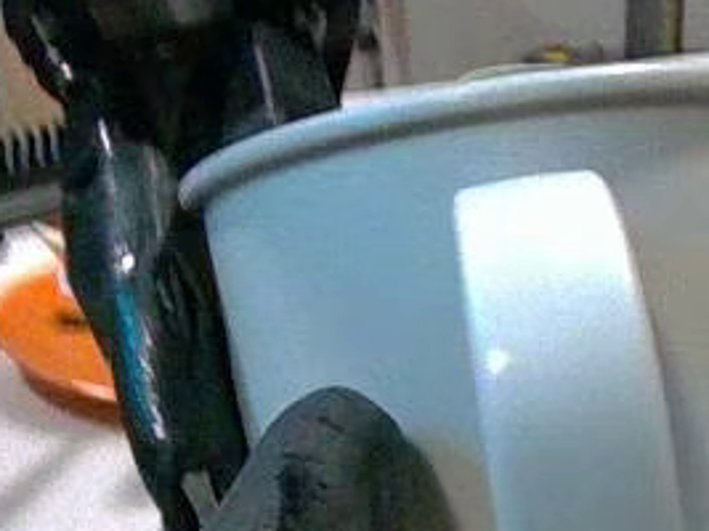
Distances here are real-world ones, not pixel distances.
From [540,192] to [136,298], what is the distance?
0.173 ft

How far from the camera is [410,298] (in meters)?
0.10

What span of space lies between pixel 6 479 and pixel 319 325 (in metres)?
0.36

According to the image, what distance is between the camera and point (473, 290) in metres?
0.09

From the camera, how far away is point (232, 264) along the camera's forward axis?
0.388 ft

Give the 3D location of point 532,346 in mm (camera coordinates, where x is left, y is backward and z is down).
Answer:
(-15, -87, 7)

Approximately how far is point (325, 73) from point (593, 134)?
0.09 m

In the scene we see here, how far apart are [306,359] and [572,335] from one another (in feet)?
0.11

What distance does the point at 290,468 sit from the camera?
8.3 cm

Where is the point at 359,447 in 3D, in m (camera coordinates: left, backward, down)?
(0.000, -0.091, 0.015)

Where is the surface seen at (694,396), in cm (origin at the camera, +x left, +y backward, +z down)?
(-3.2, -9.9, 1.3)

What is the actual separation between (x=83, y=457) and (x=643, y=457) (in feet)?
1.26

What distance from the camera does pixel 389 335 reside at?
10.5 cm

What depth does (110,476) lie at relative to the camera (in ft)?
1.40

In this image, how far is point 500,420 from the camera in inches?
3.40

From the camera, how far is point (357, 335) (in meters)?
0.11

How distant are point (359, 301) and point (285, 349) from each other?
0.44 inches

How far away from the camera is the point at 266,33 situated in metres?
0.17
